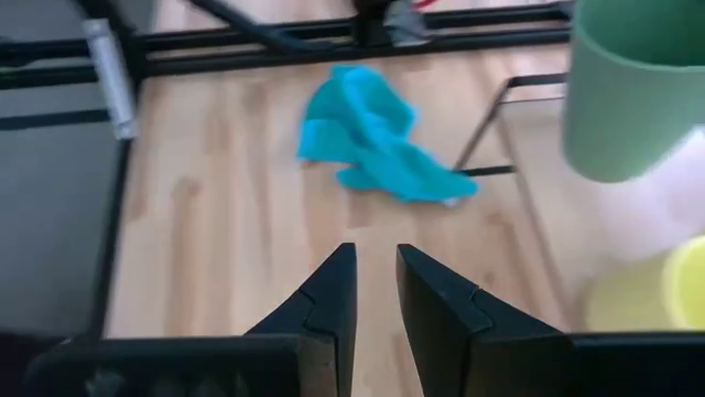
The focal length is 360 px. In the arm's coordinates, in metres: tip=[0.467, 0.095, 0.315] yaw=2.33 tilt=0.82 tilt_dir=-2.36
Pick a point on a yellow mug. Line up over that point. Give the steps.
Yellow mug: pixel (650, 298)
Going straight down, the gripper lands at: (368, 343)
Error right in the image ≈ 0.159 m
Error up in the image ≈ 0.008 m
Image right, in the arm's axes = (cos(yaw), sin(yaw)) = (cos(2.33), sin(2.33)) = (-0.688, 0.725)
Image up, in the arm's axes = (-sin(yaw), cos(yaw)) = (-0.725, -0.688)
Move = error right × image right + error up × image up = 0.159 × (-0.688, 0.725) + 0.008 × (-0.725, -0.688) = (-0.115, 0.110) m
Target = tip + move = (0.467, 0.095) + (-0.115, 0.110) = (0.352, 0.205) m
Length of the move = √((-0.115)² + 0.110²) = 0.159 m
Lined up already (within 0.02 m)? 0.159 ≥ 0.02, so no
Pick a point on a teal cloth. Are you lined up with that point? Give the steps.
Teal cloth: pixel (358, 120)
Going straight down, the gripper lands at: (368, 343)
Error right in the image ≈ -0.008 m
Error up in the image ≈ 0.263 m
Image right, in the arm's axes = (cos(yaw), sin(yaw)) = (cos(2.33), sin(2.33)) = (-0.688, 0.725)
Image up, in the arm's axes = (-sin(yaw), cos(yaw)) = (-0.725, -0.688)
Move = error right × image right + error up × image up = -0.008 × (-0.688, 0.725) + 0.263 × (-0.725, -0.688) = (-0.185, -0.187) m
Target = tip + move = (0.467, 0.095) + (-0.185, -0.187) = (0.282, -0.092) m
Length of the move = √((-0.185)² + (-0.187)²) = 0.263 m
Lined up (within 0.02 m)? 0.263 ≥ 0.02, so no
